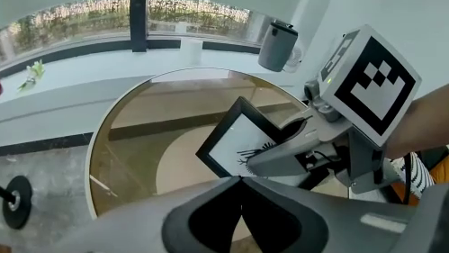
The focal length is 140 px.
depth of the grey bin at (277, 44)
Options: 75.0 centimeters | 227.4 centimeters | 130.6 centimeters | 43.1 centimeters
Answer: 75.0 centimeters
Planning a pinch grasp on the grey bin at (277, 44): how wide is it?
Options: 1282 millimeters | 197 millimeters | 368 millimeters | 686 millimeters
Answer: 197 millimeters
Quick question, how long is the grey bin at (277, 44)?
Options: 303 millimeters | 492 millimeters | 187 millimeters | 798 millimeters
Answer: 303 millimeters
